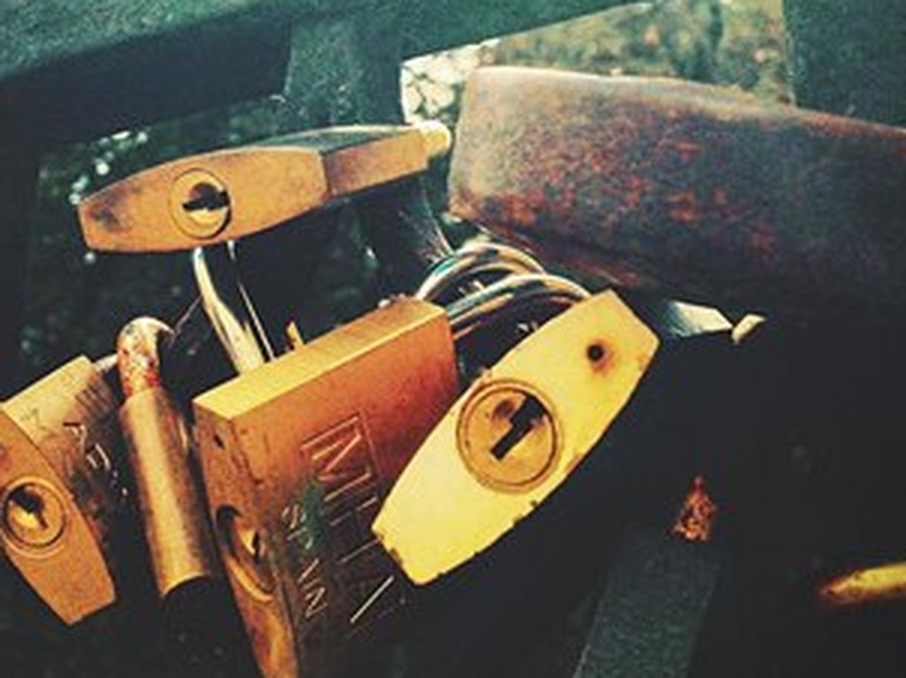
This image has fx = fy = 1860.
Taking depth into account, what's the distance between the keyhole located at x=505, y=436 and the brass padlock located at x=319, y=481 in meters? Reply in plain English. Estimated: 0.021 m.
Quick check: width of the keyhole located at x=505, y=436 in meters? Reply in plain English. 0.010 m wide.
